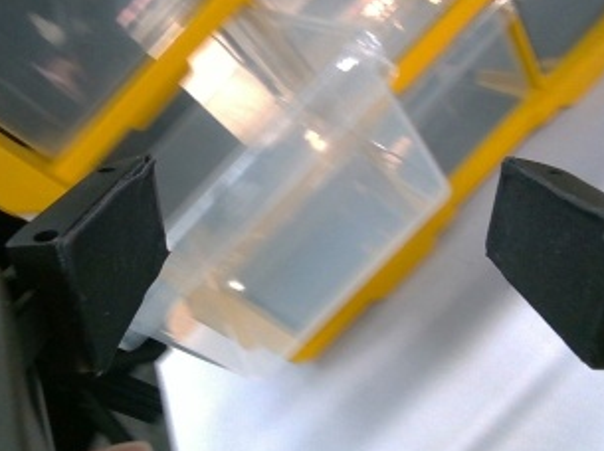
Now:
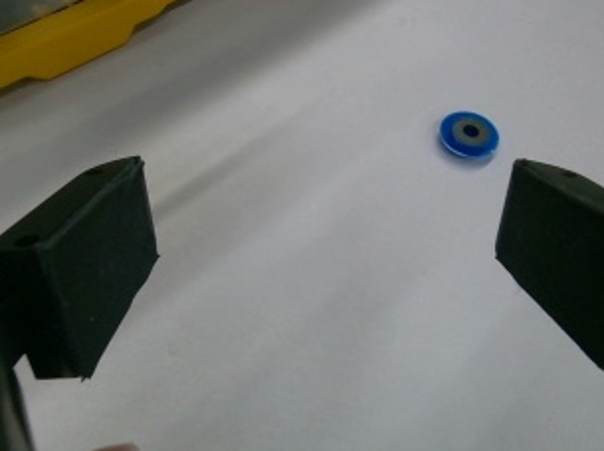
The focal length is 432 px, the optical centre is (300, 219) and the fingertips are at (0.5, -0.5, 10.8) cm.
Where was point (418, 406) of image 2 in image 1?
out of view
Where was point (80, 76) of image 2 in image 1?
[406, 289]
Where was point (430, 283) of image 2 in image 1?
out of view
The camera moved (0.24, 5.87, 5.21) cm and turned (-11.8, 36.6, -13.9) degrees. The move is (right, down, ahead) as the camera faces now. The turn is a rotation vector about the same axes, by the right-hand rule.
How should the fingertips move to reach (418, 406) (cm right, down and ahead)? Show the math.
Match in image 1: out of view, so can't triangulate
Depth ≈ 15.9 cm
Right of the camera = (x - centre x) * depth / focal length = (418 - 300) * 15.9 / 432 = 4.3 cm
Down from the camera = (y - centre y) * depth / focal length = (406 - 219) * 15.9 / 432 = 6.9 cm
Offset = (right, down, depth) - fingertips = (4.3, 6.9, 15.9) - (0.5, -0.5, 10.8) = (3.8, 7.4, 5.1) cm
Between the fingers? no
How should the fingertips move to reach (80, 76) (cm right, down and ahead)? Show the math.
Match in image 1: (406, 289)
Lens distortion: small
With the camera's turn undone = (406, 289) rotated by (11.8, -36.6, 13.9) degrees = (110, 187)
Disparity in y = 187 - 76 = 111 px
Pixels from centre = 187 - 219 = -32 px
Depth = (focal length * move down - pixels from centre * move ahead) / disparity = (432 * 5.87 - (-32) * 5.21) / 111 = (2535.84 - (-166.72)) / 111 = 2702.56 / 111 = 24.3 cm
Right of the camera ≈ -12.5 cm
Down from the camera ≈ -8.2 cm
Offset = (right, down, depth) - fingertips = (-12.5, -8.2, 24.3) - (0.5, -0.5, 10.8) = (-13.0, -7.7, 13.5) cm
Between the fingers? no
